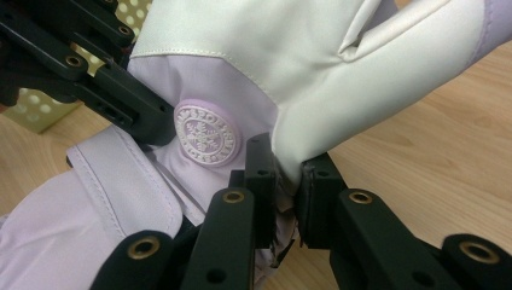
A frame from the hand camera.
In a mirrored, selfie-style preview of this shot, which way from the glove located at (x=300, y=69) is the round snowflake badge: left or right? right
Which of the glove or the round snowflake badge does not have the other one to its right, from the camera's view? the glove
